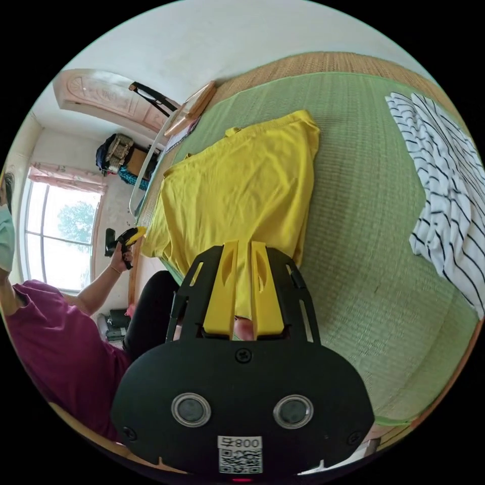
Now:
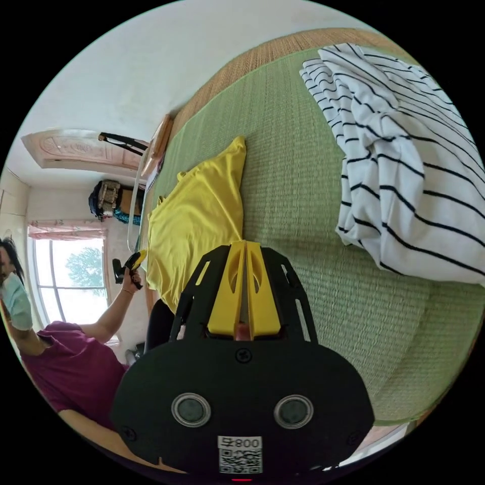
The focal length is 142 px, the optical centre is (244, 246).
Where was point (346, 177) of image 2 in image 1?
[429, 203]
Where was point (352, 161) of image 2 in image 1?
[434, 193]
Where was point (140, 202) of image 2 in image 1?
[150, 167]
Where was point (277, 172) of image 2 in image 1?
[363, 171]
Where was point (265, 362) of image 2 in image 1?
on the gripper
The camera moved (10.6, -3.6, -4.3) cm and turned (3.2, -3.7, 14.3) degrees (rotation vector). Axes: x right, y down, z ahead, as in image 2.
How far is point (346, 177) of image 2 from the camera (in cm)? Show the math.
In image 1: (429, 203)
Lens distortion: too large to triangulate
Estimated depth ≈ 9.7 cm
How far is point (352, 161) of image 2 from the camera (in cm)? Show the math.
In image 1: (434, 193)
Lens distortion: too large to triangulate
Estimated depth ≈ 8.7 cm
